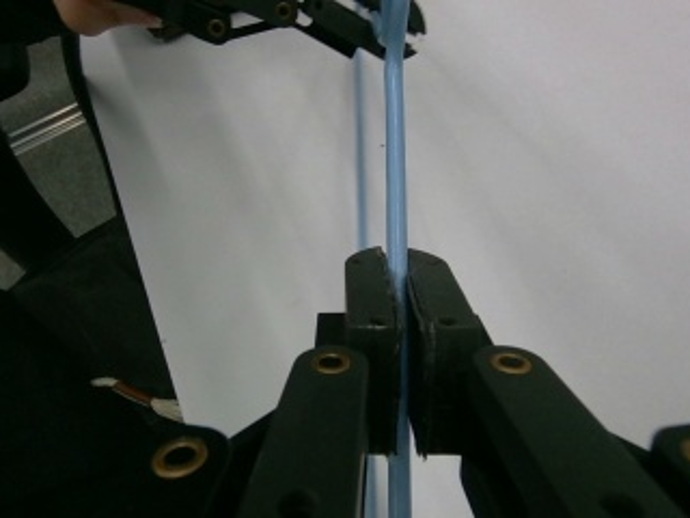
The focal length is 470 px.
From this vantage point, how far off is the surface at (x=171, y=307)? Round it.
~25 centimeters
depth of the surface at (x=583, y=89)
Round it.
~27 centimeters
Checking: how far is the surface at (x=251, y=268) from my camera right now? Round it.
~25 centimeters
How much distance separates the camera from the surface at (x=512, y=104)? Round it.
~27 centimeters
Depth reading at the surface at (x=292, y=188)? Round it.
~27 centimeters
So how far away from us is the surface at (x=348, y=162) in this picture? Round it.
~27 centimeters
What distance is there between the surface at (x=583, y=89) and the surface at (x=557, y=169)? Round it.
~6 centimeters
